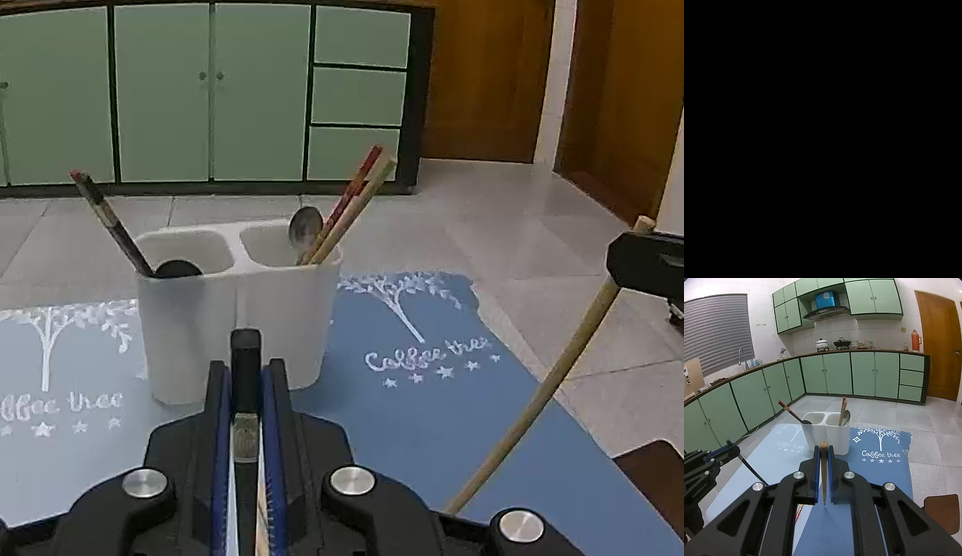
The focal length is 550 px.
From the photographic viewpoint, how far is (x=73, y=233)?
1.701m

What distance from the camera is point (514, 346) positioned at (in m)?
1.426

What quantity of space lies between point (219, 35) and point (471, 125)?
4.909 feet

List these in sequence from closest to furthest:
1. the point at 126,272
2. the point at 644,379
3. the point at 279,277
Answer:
the point at 279,277
the point at 644,379
the point at 126,272

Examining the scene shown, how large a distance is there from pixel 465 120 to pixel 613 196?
2.871 ft

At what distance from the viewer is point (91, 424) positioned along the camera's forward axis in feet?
1.239

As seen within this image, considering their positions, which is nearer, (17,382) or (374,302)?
(17,382)

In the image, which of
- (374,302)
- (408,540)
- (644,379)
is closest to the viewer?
(408,540)

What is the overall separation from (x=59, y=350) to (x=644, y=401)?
1.367 meters

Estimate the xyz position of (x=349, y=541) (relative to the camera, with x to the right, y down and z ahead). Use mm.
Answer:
(2, 37, 71)

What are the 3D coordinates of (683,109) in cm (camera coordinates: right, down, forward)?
(147.6, -65.2, 189.7)

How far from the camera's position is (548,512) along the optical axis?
0.358 meters

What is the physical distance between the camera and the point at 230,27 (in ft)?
5.818

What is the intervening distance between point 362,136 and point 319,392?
1.772 meters

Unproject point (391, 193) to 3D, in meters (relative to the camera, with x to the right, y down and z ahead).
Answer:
(0.214, -0.347, 2.262)

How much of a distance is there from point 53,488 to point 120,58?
1808mm

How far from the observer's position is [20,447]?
1.117 ft

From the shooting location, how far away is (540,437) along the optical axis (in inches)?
16.78

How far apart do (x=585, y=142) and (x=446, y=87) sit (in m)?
0.872

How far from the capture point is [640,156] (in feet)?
7.682

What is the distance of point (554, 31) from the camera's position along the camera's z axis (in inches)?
101.76

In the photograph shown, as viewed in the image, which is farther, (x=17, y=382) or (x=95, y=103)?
(x=95, y=103)

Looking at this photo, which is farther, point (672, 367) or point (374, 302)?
point (672, 367)
